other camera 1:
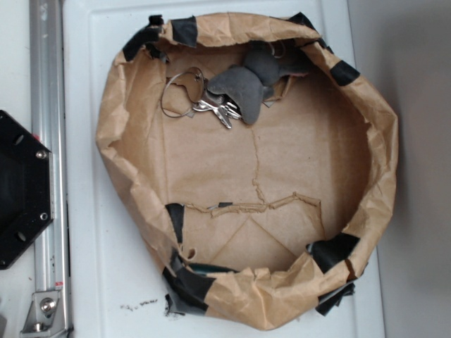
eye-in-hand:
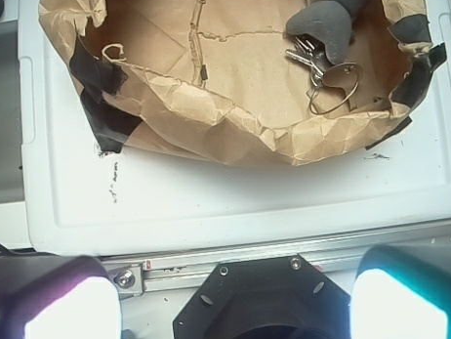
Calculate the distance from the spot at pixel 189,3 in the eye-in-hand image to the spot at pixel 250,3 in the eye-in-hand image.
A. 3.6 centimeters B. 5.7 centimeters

B

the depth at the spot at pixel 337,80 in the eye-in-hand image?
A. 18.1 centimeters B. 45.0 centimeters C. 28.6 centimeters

C

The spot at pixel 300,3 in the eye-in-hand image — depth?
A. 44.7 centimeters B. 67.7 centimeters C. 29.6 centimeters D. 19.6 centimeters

C

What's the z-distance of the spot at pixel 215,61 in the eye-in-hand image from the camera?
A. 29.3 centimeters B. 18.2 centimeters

A

